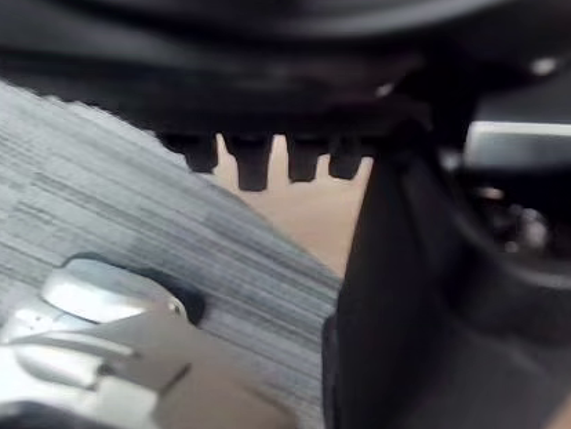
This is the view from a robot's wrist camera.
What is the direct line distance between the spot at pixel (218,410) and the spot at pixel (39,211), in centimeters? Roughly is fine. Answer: My estimate is 54 centimeters.
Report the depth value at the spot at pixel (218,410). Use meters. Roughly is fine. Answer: Around 0.09 meters.
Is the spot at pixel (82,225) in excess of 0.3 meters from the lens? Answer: yes
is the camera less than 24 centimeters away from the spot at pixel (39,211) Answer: no
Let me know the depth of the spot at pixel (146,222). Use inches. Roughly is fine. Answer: About 22 inches from the camera.
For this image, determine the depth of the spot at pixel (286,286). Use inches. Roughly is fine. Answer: The spot at pixel (286,286) sits about 24 inches away.
